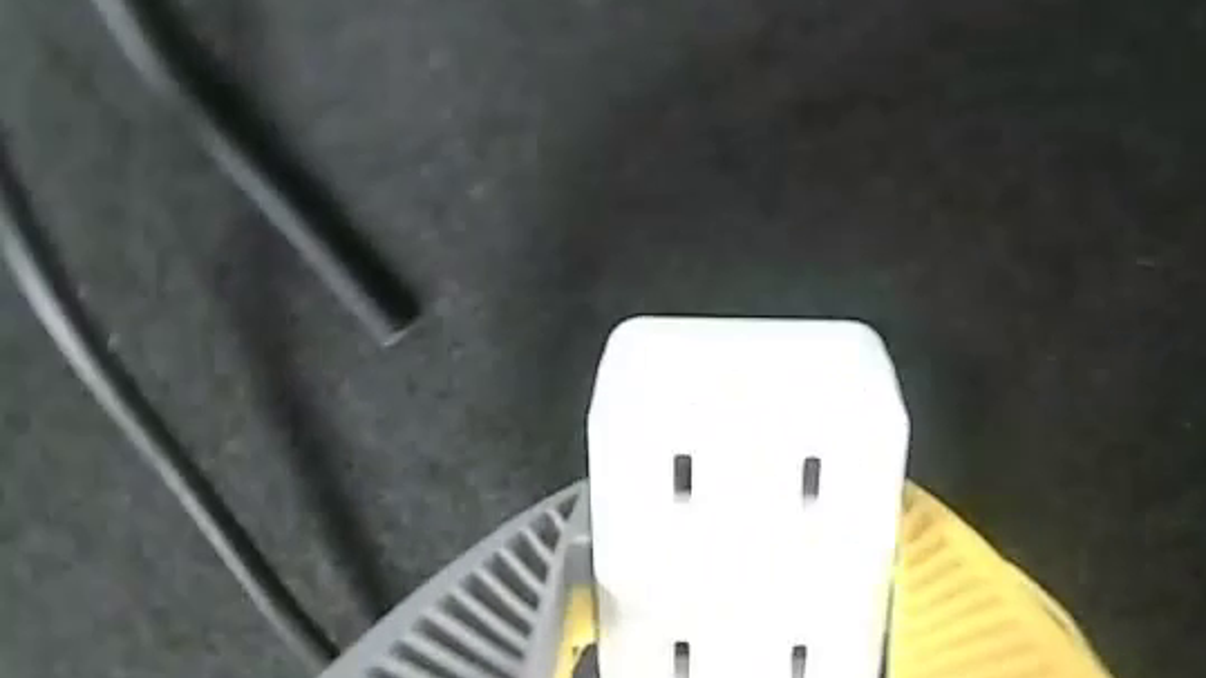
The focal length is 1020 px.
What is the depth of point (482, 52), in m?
0.102
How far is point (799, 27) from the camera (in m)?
0.100
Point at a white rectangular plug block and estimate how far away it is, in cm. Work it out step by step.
Pixel: (748, 441)
Opposite edges: (594, 554), (891, 554)
Apparent size = 891 - 594 = 297 px
True size ≈ 3.0 cm
Depth = focal length * true size / apparent size = 1020 * 3.0 / 297 = 10.3 cm
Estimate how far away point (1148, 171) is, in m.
0.104
